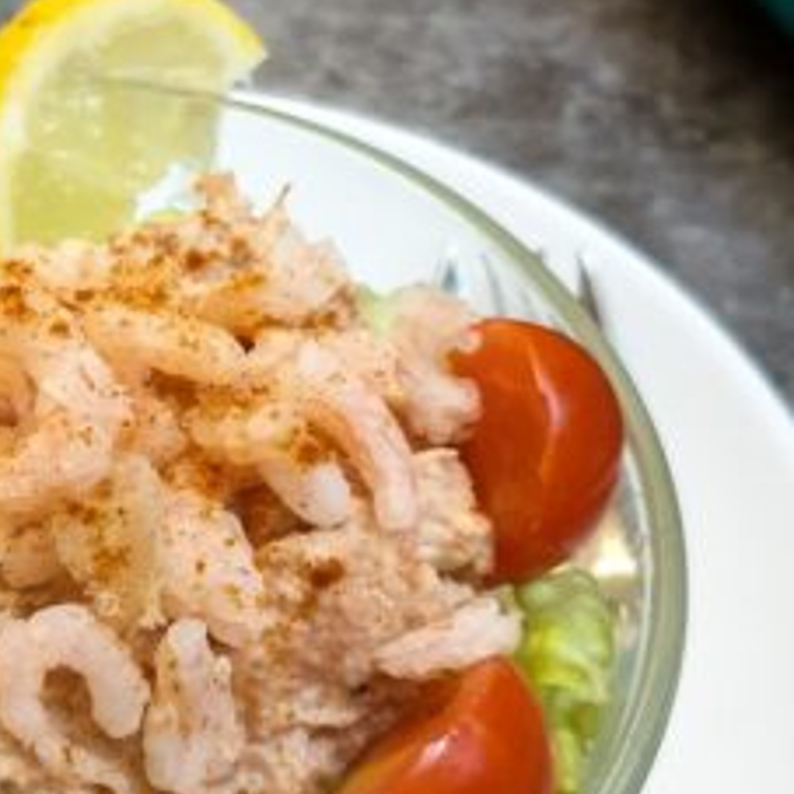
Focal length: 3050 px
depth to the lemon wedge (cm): 43.5
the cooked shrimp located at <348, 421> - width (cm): 0.8
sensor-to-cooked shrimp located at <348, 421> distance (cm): 36.8
